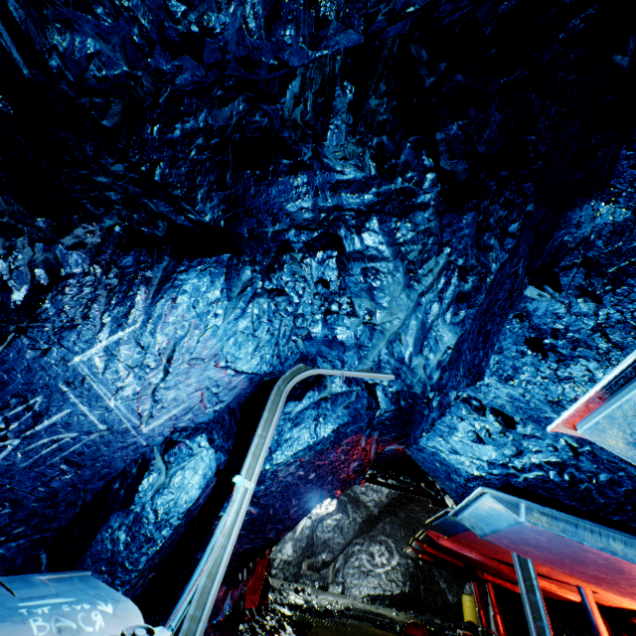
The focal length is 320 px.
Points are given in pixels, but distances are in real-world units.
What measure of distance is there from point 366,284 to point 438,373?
1.36 metres

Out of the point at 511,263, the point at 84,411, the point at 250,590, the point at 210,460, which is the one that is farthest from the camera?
the point at 250,590

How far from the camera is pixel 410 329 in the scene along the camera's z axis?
404 cm

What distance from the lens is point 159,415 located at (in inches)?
149

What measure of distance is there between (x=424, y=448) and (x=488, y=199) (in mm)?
2780

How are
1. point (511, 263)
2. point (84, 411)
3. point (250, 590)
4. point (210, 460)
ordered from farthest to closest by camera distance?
1. point (250, 590)
2. point (210, 460)
3. point (84, 411)
4. point (511, 263)

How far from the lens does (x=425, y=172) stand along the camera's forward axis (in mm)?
3074

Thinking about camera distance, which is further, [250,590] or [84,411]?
[250,590]

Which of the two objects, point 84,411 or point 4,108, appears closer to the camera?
point 4,108

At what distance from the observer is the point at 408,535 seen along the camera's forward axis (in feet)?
56.6

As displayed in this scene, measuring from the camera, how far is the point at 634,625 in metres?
6.61

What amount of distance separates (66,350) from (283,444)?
2.83 metres

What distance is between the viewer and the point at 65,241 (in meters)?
2.66

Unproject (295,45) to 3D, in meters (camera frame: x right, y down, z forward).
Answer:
(-0.13, -1.54, 1.80)

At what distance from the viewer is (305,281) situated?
384 centimetres

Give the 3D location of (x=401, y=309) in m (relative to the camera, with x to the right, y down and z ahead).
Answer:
(1.07, -0.11, 4.04)

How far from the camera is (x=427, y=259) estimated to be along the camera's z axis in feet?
11.3

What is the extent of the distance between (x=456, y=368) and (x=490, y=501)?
1.31 metres

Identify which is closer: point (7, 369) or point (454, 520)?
point (7, 369)

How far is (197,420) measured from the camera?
4176 millimetres

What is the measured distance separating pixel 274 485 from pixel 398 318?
2977 mm

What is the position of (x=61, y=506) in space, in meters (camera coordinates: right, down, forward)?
(-2.73, 2.00, 3.38)

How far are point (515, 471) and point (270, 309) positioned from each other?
3.10 metres
